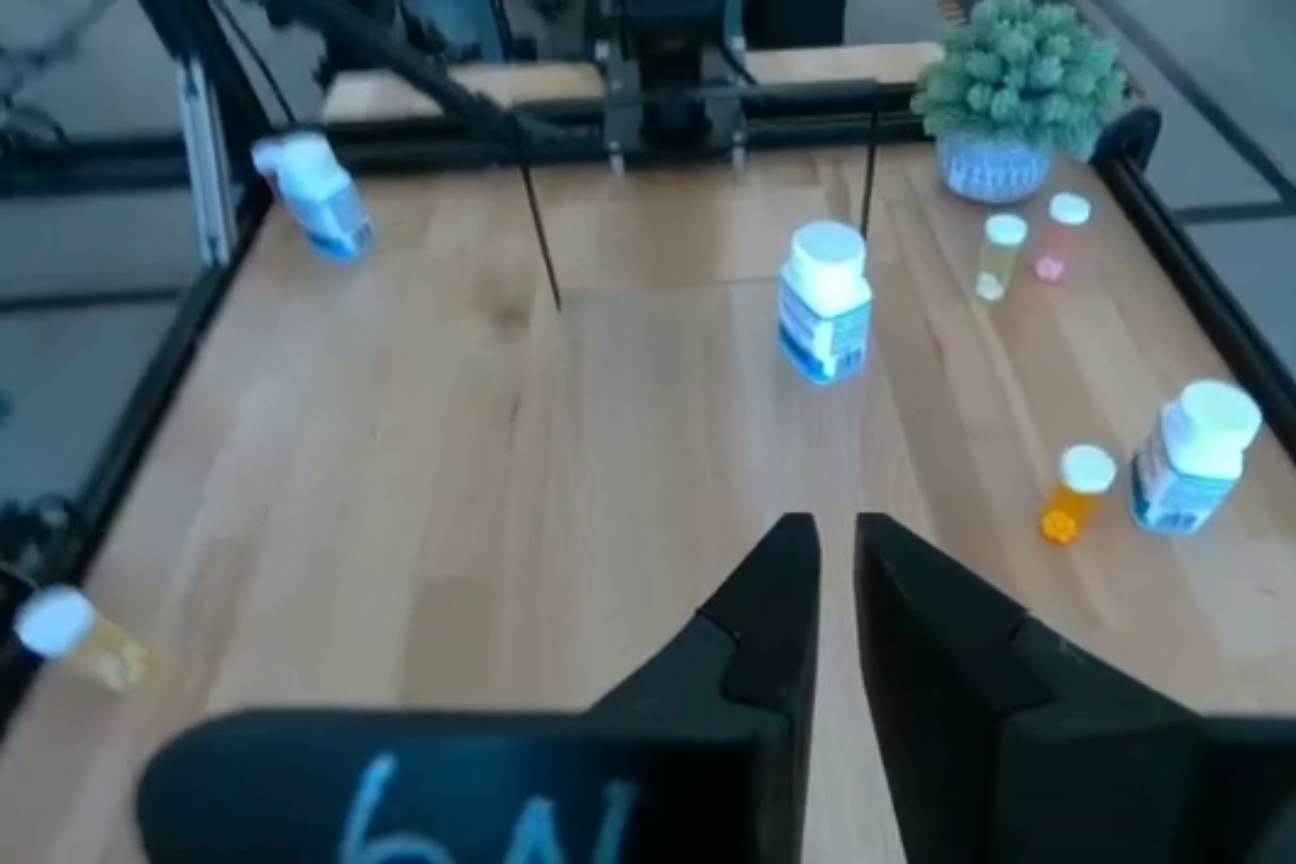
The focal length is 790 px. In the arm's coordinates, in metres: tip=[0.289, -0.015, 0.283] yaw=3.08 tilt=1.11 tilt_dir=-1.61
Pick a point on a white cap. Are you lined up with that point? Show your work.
White cap: pixel (54, 621)
Where the gripper would land if it went straight down: below the image
Error right in the image ≈ -0.338 m
Error up in the image ≈ 0.114 m
Image right, in the arm's axes = (cos(yaw), sin(yaw)) = (cos(3.08), sin(3.08)) = (-0.998, 0.062)
Image up, in the arm's axes = (-sin(yaw), cos(yaw)) = (-0.062, -0.998)
Move = error right × image right + error up × image up = -0.338 × (-0.998, 0.062) + 0.114 × (-0.062, -0.998) = (0.330, -0.135) m
Target = tip + move = (0.289, -0.015) + (0.330, -0.135) = (0.619, -0.150) m
Distance to move = √(0.330² + (-0.135)²) = 0.357 m
Lined up (within 0.02 m)? 0.357 ≥ 0.02, so no
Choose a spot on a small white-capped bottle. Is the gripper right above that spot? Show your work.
Small white-capped bottle: pixel (823, 289)
Where the gripper would land if it went straight down: below the image
Error right in the image ≈ 0.021 m
Error up in the image ≈ 0.277 m
Image right, in the arm's axes = (cos(yaw), sin(yaw)) = (cos(3.08), sin(3.08)) = (-0.998, 0.062)
Image up, in the arm's axes = (-sin(yaw), cos(yaw)) = (-0.062, -0.998)
Move = error right × image right + error up × image up = 0.021 × (-0.998, 0.062) + 0.277 × (-0.062, -0.998) = (-0.038, -0.275) m
Target = tip + move = (0.289, -0.015) + (-0.038, -0.275) = (0.251, -0.290) m
Distance to move = √((-0.038)² + (-0.275)²) = 0.278 m
Lined up (within 0.02 m)? 0.278 ≥ 0.02, so no
